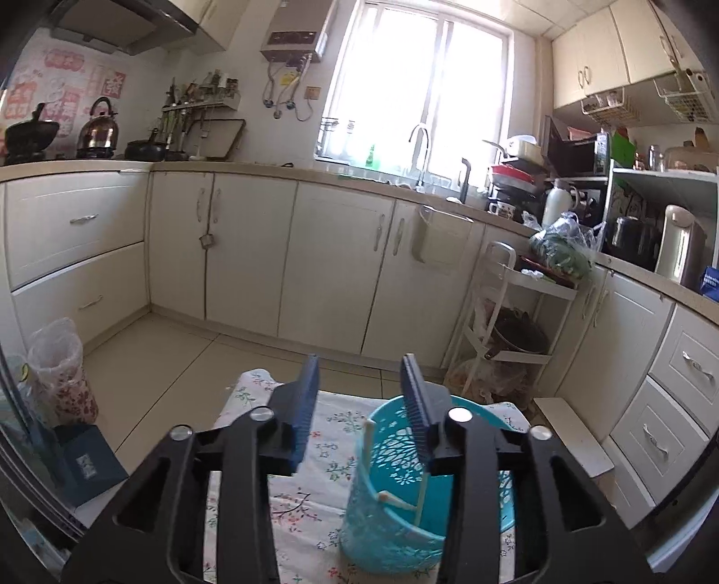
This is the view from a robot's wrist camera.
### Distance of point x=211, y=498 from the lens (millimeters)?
191 mm

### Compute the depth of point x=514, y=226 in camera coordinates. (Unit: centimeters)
96.7 cm

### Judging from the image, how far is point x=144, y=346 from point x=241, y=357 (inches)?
18.4 in

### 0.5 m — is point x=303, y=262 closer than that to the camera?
no

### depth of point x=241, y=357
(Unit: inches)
43.0 in

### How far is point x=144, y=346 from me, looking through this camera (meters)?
0.939 m

